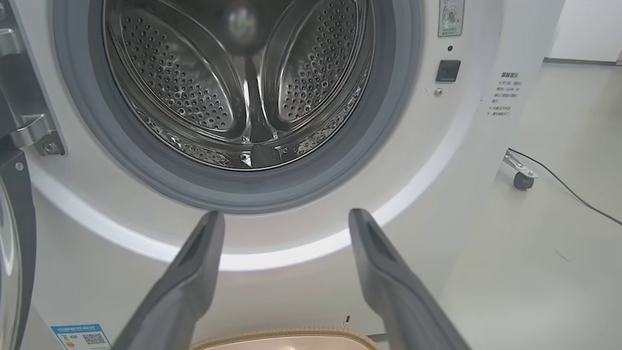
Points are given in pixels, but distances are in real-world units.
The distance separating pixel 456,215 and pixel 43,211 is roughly 0.432 metres.
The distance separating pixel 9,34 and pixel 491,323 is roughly 0.785 metres.
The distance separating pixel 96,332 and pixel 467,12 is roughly 0.535 metres.
